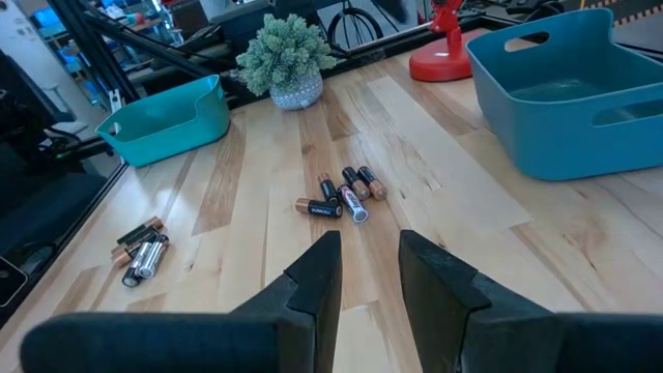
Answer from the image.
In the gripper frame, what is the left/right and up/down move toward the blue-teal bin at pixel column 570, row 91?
Slide 25.6 cm to the right and 2.8 cm up.
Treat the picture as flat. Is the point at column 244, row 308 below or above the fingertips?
In the picture, the point at column 244, row 308 is below the fingertips.
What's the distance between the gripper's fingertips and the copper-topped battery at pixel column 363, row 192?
About 22.4 cm straight-line.
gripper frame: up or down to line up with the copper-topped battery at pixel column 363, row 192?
To aim directly at the copper-topped battery at pixel column 363, row 192, the end effector must shift, in its own frame, down.
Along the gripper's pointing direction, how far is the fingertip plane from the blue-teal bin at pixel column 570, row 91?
About 29.9 cm.
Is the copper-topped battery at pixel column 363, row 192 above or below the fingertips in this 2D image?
In the 2D image, the copper-topped battery at pixel column 363, row 192 is above the fingertips.
